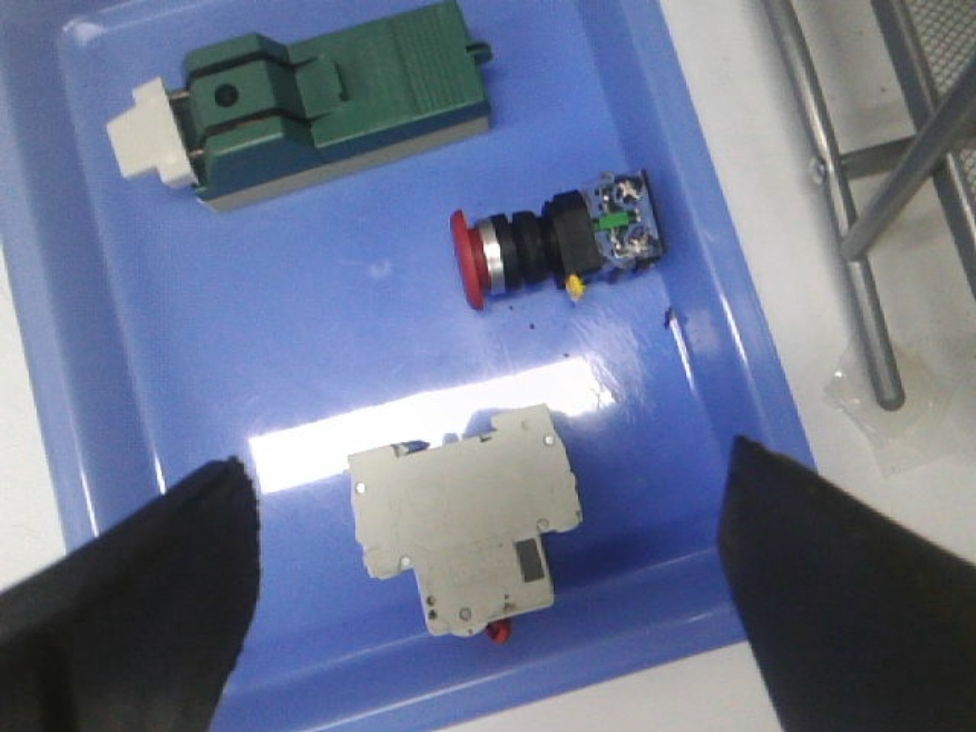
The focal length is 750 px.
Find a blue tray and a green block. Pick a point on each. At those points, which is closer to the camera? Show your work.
Blue tray: pixel (296, 331), depth ≈ 30.4 cm
Green block: pixel (276, 118), depth ≈ 26.6 cm
Comparison: 26.6 < 30.4
Answer: green block
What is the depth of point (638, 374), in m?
0.297
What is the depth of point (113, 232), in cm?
31.3
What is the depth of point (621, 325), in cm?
30.0
